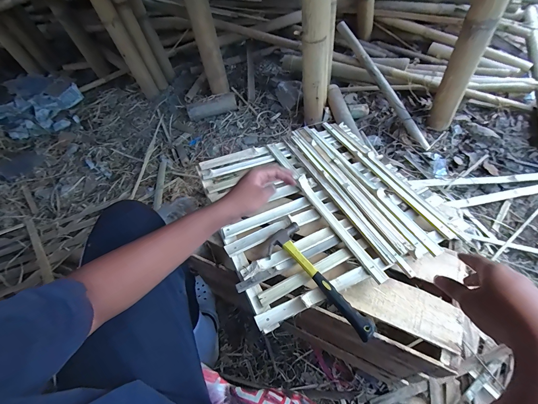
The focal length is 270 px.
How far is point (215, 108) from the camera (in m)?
1.381
